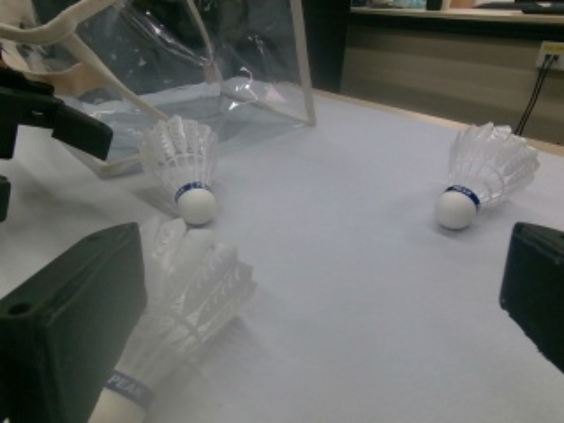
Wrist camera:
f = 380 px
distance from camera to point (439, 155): 14.5 in
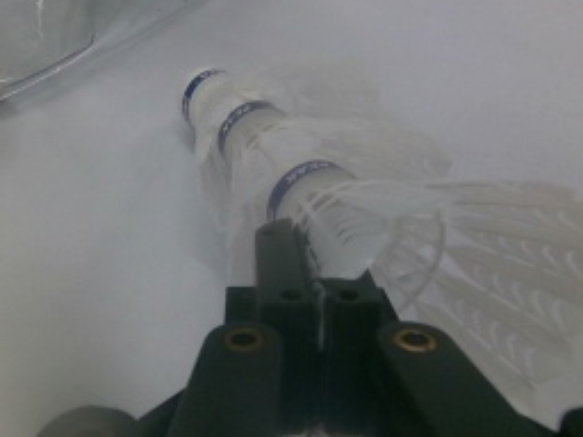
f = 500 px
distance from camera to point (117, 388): 5.5 in
